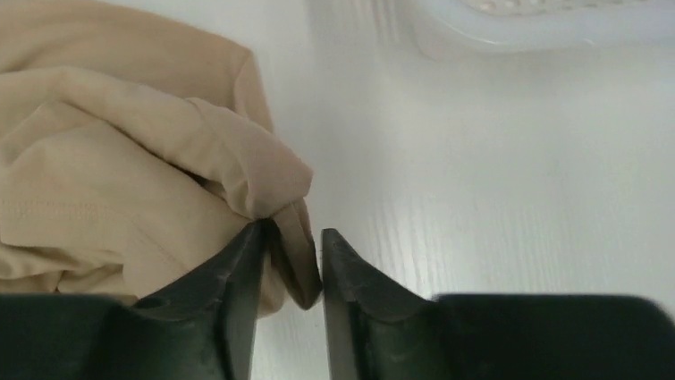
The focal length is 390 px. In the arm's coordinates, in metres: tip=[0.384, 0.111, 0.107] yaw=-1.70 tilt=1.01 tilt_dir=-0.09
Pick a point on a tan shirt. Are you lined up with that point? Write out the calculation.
Tan shirt: pixel (95, 156)
Spot straight below the gripper: (290, 236)
Gap right in the picture ≈ -0.085 m
Gap up in the picture ≈ 0.034 m
Picture right, in the arm's axes = (cos(yaw), sin(yaw)) = (cos(-1.70), sin(-1.70)) = (-0.129, -0.992)
Picture up, in the arm's axes = (-sin(yaw), cos(yaw)) = (0.992, -0.129)
Move = gap right · picture right + gap up · picture up = -0.085 · (-0.129, -0.992) + 0.034 · (0.992, -0.129) = (0.045, 0.080) m
Goal = tip + move = (0.384, 0.111) + (0.045, 0.080) = (0.429, 0.191) m
Length of the move = √(0.045² + 0.080²) = 0.092 m
Lined up (within 0.02 m)? 0.092 ≥ 0.02, so no
